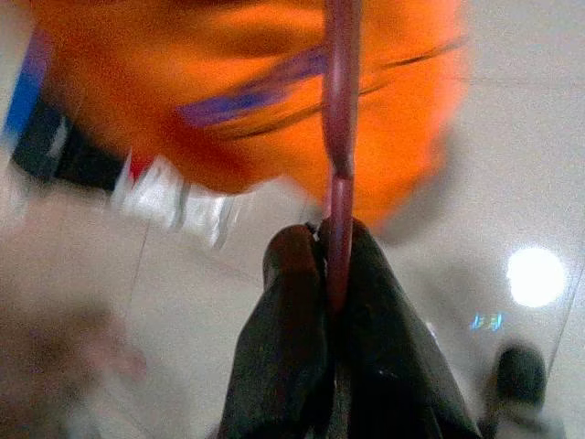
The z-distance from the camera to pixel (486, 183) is 67.2 cm.
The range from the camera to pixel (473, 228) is 68.5 cm.
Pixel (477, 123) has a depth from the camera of 68.0 cm.
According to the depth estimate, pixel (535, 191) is 62.8 cm from the camera.
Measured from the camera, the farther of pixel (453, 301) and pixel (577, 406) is pixel (453, 301).
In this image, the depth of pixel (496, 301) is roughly 66.1 cm.
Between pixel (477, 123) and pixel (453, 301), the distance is 33.8 cm.
